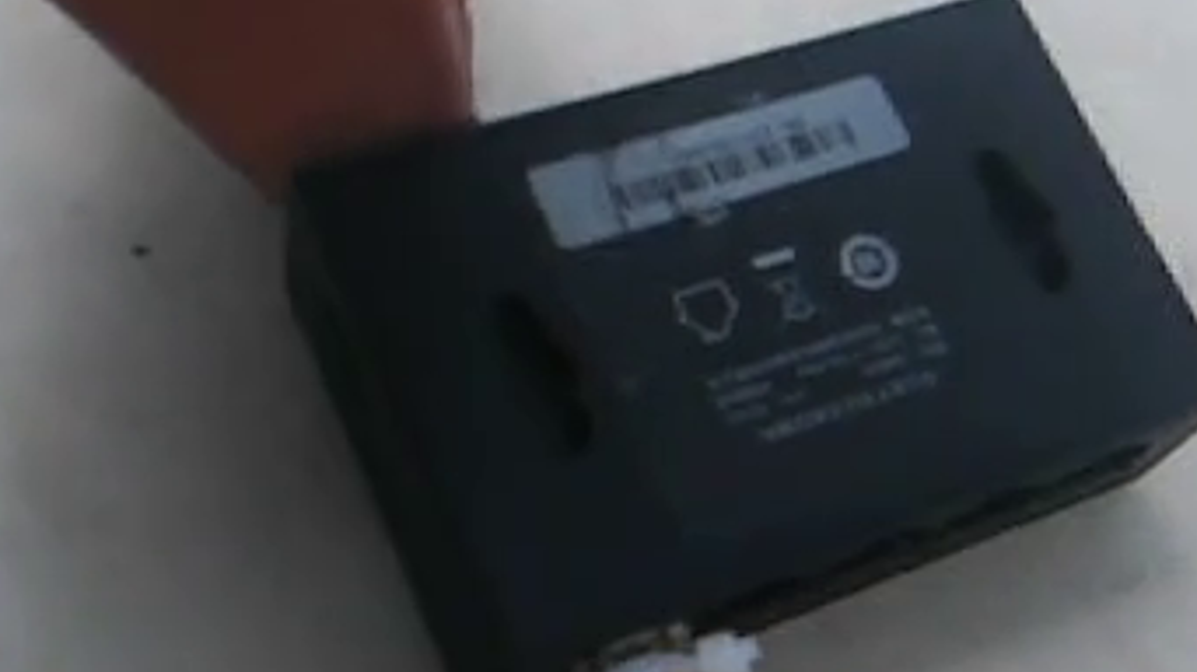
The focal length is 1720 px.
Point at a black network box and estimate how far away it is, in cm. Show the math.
Position in the image: (719, 344)
Edges: (364, 467), (1108, 169)
Size in the image = √((1108 − 364)² + (467 − 169)²) = 801 px
Physical size ≈ 8.3 cm
Distance = focal length × physical size ÷ size in the image = 1720 × 8.3 ÷ 801 = 17.8 cm
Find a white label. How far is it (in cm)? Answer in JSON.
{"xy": [712, 166], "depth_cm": 16.9}
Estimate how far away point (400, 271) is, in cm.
15.7
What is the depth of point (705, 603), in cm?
15.2
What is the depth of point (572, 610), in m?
0.149
